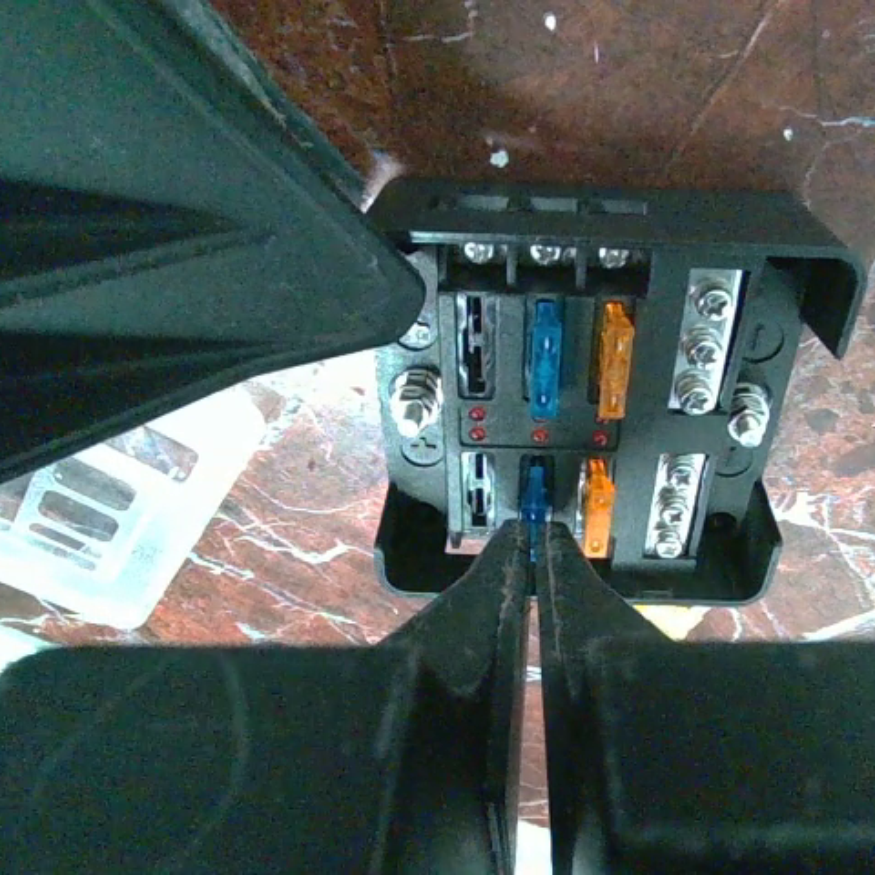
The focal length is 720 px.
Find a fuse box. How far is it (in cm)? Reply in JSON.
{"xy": [598, 411], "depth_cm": 13.3}
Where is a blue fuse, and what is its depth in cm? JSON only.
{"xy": [531, 489], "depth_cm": 15.0}
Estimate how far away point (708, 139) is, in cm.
13.4
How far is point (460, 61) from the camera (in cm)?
12.6
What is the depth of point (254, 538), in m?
0.195
